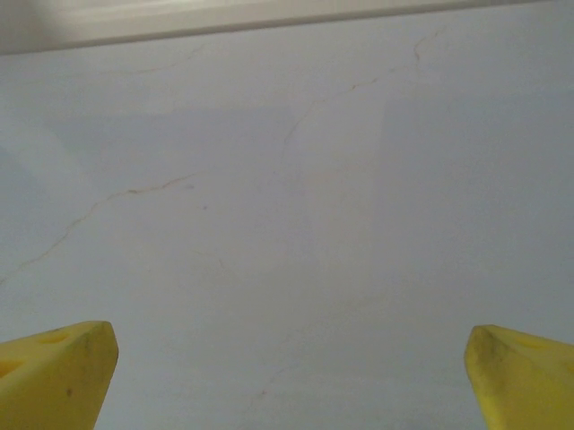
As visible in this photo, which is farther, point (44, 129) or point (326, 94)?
point (44, 129)

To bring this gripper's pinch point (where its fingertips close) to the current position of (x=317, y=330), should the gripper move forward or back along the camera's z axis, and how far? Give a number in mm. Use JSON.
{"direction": "forward", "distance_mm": 73}

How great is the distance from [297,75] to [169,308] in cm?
22.4

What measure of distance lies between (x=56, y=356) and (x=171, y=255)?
5.35 inches

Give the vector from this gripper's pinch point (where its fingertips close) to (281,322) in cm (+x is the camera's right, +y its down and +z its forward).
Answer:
(-0.3, 1.9, 7.8)

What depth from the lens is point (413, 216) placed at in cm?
19.9

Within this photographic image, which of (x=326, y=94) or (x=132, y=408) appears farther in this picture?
(x=326, y=94)

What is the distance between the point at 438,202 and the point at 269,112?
0.485ft

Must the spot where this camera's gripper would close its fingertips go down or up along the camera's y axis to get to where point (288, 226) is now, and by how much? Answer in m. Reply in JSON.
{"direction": "up", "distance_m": 0.027}

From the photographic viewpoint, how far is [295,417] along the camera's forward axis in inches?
5.74

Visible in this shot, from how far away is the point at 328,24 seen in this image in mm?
362

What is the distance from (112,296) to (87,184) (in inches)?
4.20

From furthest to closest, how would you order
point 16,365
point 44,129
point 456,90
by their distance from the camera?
point 44,129, point 456,90, point 16,365

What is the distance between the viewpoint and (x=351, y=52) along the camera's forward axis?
1.051ft

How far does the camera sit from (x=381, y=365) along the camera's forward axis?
153mm

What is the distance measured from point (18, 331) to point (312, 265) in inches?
6.49

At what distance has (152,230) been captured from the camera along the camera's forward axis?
0.727 ft

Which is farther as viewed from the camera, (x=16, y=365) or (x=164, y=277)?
(x=164, y=277)

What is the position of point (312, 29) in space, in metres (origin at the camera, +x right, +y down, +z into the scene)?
(0.028, -0.191, 0.360)

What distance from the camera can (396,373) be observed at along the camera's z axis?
0.493 ft

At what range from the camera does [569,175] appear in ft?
0.657

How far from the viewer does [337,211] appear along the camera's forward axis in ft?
0.685

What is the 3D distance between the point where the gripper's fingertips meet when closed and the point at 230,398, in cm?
8.0

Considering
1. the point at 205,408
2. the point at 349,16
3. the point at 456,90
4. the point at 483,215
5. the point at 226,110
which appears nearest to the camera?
the point at 205,408

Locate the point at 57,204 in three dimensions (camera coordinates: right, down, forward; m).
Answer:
(-0.163, -0.007, 0.250)

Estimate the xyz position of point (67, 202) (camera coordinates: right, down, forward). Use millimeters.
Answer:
(-156, -9, 251)

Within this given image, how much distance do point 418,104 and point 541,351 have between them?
0.220 meters
